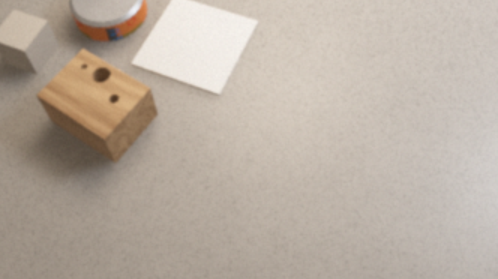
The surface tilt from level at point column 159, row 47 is 0°.
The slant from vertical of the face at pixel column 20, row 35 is 90°.
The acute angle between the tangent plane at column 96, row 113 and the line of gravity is 90°.
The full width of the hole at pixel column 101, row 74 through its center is 0.7 inches.
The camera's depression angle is 62°.
